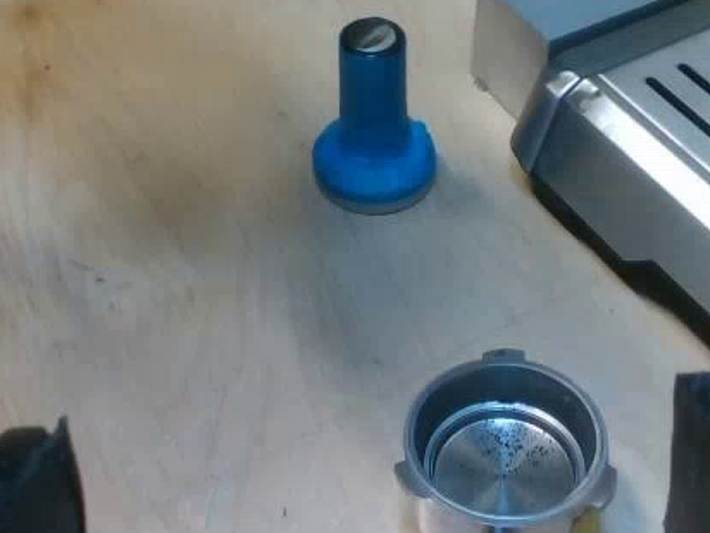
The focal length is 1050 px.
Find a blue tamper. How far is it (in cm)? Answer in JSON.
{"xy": [374, 156], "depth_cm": 41.3}
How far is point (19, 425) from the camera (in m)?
0.363
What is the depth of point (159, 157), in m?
0.448
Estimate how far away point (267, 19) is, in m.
0.511
